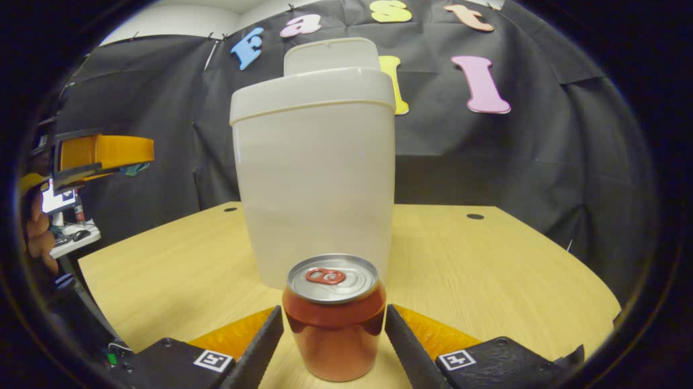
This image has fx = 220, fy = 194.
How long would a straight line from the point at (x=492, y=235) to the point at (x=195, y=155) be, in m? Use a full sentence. The distance from the point at (x=492, y=235) to the point at (x=195, y=155) is 1.315m.
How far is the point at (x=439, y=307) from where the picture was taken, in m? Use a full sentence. The range from the camera to the point at (x=439, y=307) is 0.197m.
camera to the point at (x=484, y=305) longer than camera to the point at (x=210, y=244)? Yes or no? No
